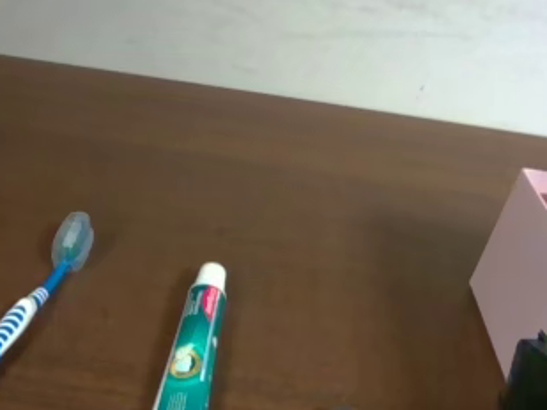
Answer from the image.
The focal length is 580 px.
### Distance from camera to the point at [188, 85]: does it exceed 30 centimeters? Reply YES or NO.
YES.

### The point at [415, 347] or the point at [243, 158]: which one is nearer the camera?
The point at [415, 347].

### i need the depth for the point at [349, 83]
61.4 centimeters.

### How far apart, point to point, are the point at [308, 409] and the point at [415, 347]?
8.3 centimeters.

### depth from camera for the point at [493, 154]
58.3 centimeters.

